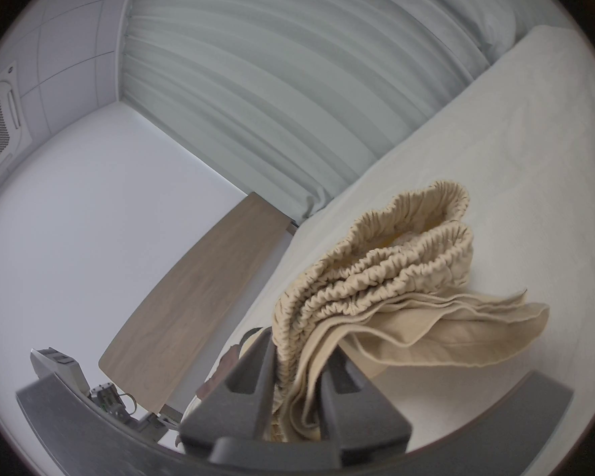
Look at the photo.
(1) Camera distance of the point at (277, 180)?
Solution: Estimated at 1154mm.
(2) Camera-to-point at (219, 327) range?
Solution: The point at (219, 327) sits about 812mm away.
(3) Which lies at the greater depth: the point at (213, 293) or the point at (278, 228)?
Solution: The point at (278, 228) is the more distant one.
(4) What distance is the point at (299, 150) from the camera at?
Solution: I'd say 971mm.
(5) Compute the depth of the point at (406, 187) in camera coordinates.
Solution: About 404mm.
